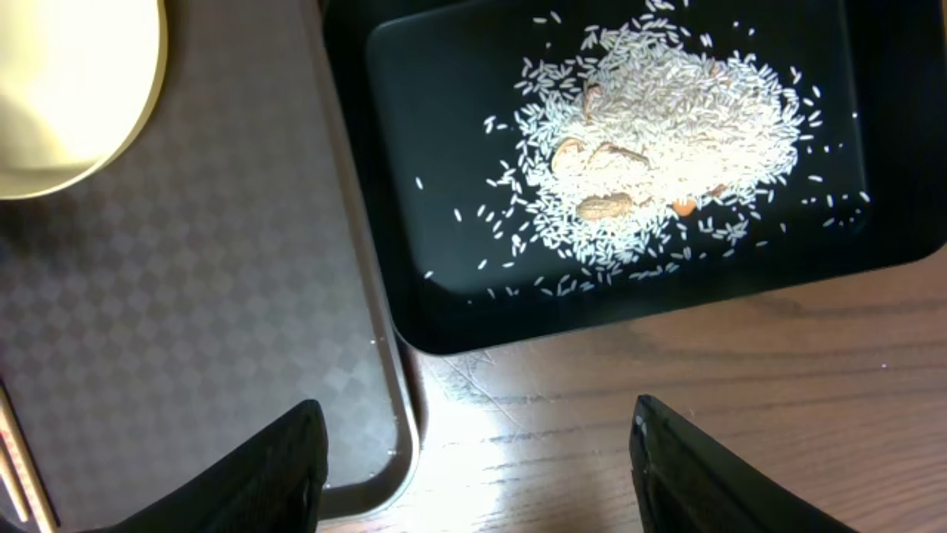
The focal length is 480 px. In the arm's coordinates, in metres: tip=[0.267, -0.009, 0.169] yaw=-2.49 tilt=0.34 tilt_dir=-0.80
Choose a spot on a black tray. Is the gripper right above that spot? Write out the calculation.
Black tray: pixel (425, 54)
Where the gripper would land: (483, 297)
Error right in the picture ~ -0.033 m
Error up in the picture ~ 0.133 m
Picture right, in the arm's axes = (cos(yaw), sin(yaw)) = (cos(-2.49), sin(-2.49)) = (-0.795, -0.606)
Picture up, in the arm's axes = (-sin(yaw), cos(yaw)) = (0.606, -0.795)
Move = error right * picture right + error up * picture up = -0.033 * (-0.795, -0.606) + 0.133 * (0.606, -0.795) = (0.107, -0.086) m
New position = tip + move = (0.267, -0.009) + (0.107, -0.086) = (0.374, -0.095) m
Length of the move = sqrt(0.107**2 + (-0.086)**2) = 0.137 m
Lined up (within 0.02 m)? 0.137 >= 0.02, so no
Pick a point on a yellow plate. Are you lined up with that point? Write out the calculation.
Yellow plate: pixel (83, 46)
Where the gripper would land: (483, 297)
Error right in the picture ~ -0.224 m
Error up in the picture ~ 0.138 m
Picture right, in the arm's axes = (cos(yaw), sin(yaw)) = (cos(-2.49), sin(-2.49)) = (-0.795, -0.606)
Picture up, in the arm's axes = (-sin(yaw), cos(yaw)) = (0.606, -0.795)
Move = error right * picture right + error up * picture up = -0.224 * (-0.795, -0.606) + 0.138 * (0.606, -0.795) = (0.262, 0.026) m
New position = tip + move = (0.267, -0.009) + (0.262, 0.026) = (0.529, 0.017) m
Length of the move = sqrt(0.262**2 + 0.026**2) = 0.263 m
Lined up (within 0.02 m)? 0.263 >= 0.02, so no
